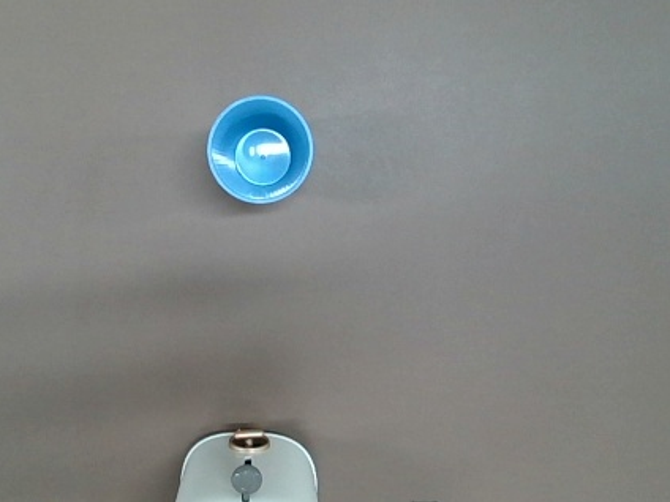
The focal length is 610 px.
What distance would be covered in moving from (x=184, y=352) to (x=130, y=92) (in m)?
0.26

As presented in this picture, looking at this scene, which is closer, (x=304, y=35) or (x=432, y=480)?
(x=304, y=35)

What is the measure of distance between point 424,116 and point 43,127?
36.0cm

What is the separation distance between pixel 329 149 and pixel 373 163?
4.4 centimetres

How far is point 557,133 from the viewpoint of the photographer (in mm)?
608

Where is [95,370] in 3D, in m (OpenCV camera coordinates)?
(-0.242, 0.121, 0.592)

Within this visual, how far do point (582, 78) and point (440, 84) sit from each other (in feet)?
0.43

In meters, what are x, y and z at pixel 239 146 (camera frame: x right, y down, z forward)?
(-0.089, -0.096, 0.565)

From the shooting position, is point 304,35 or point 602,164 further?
point 602,164

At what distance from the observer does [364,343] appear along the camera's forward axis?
0.61 meters

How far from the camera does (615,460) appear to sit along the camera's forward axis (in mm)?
651

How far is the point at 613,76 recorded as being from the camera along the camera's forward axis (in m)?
0.61

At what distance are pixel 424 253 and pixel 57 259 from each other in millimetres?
359

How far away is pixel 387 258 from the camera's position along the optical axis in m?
0.61

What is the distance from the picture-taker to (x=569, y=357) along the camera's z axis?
0.63 m

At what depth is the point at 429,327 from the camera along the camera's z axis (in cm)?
61.7

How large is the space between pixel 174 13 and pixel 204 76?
6.2 cm

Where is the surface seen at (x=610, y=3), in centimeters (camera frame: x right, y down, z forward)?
(24.9, -22.4, 59.9)

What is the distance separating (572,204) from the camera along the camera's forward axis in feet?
2.02

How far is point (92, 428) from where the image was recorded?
1.962ft

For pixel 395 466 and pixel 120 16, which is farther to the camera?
pixel 395 466
